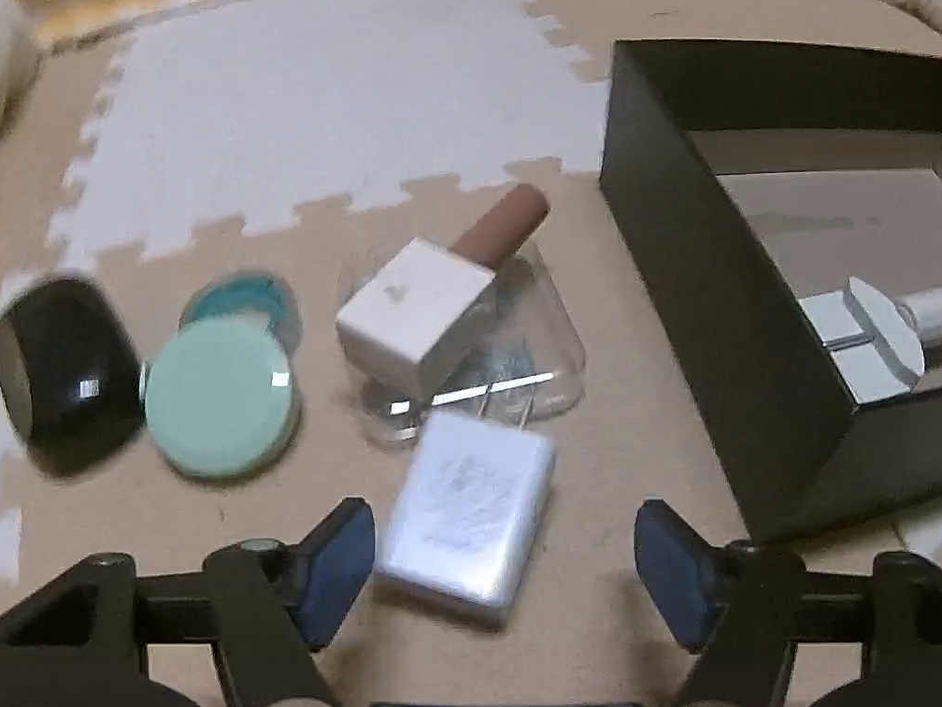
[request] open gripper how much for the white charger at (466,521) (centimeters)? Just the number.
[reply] 3.5
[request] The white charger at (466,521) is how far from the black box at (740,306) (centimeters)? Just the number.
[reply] 9.0
